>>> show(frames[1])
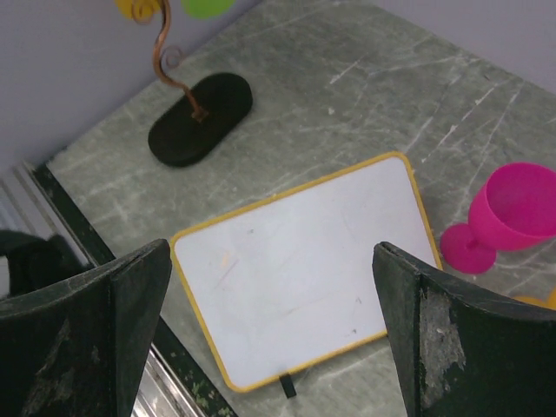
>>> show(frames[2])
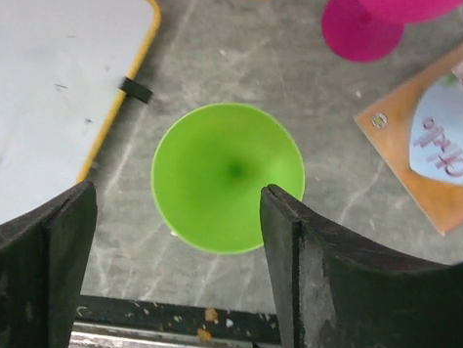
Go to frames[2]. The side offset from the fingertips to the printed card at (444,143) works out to 0.227 m to the right.
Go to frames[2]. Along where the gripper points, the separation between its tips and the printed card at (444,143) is 0.135 m.
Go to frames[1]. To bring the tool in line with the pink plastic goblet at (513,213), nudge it right.
